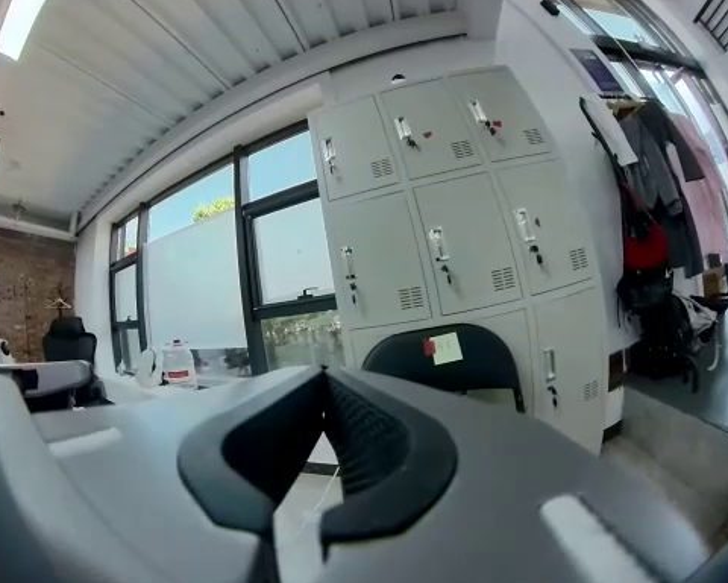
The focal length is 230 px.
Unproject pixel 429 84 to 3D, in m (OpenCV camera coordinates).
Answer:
(0.291, -0.789, 0.678)

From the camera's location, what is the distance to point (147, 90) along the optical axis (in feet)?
2.940

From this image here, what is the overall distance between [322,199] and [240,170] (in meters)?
1.447

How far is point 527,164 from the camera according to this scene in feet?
2.092

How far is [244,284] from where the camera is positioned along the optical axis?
5.189 feet

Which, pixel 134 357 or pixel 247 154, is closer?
pixel 247 154

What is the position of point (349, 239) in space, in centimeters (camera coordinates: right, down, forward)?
(-4.5, -17.1, 73.6)

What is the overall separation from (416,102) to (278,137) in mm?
1459

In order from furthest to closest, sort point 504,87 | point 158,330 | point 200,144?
point 158,330
point 200,144
point 504,87

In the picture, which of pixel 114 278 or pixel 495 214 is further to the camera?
pixel 114 278

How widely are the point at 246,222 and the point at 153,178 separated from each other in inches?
54.36

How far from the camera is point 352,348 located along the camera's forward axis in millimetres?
737

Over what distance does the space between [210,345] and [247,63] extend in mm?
2383

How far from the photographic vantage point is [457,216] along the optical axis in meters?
0.682

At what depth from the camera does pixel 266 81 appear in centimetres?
119.6

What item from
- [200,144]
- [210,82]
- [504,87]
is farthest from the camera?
[200,144]

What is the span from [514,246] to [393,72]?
1429 mm

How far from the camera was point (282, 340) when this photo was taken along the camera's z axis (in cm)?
164.4

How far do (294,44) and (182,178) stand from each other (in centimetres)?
177.3

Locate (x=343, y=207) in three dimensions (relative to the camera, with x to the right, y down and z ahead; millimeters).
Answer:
(-65, -285, 739)

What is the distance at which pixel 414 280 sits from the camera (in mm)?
706

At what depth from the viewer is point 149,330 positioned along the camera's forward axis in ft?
6.297
